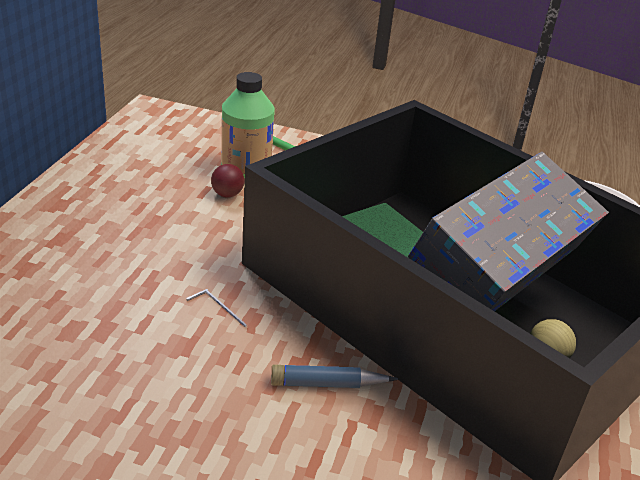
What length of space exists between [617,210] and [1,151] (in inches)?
28.21

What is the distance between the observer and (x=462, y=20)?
3.775m

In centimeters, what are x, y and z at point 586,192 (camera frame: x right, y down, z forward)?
(25.9, -4.6, 75.5)

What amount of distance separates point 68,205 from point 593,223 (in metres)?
0.568

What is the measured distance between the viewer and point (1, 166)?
38.06 inches

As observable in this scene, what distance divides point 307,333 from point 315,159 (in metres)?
0.186

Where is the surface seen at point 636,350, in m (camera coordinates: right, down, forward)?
(0.248, 0.087, 0.610)

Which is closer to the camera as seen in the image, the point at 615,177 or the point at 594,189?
the point at 594,189

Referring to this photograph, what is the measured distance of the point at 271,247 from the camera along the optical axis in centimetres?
77.8

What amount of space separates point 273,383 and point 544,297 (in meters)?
0.318

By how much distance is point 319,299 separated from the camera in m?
0.752

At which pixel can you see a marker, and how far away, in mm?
[325,376], 683 mm

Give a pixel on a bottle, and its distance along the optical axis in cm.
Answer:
[247, 123], 91.1 cm

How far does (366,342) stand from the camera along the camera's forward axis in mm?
723

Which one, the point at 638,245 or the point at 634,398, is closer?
the point at 634,398

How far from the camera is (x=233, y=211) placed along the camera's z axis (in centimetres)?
90.9

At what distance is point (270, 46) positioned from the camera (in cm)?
340.9

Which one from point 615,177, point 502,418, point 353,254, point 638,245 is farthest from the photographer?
point 615,177

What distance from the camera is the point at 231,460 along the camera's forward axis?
621 mm
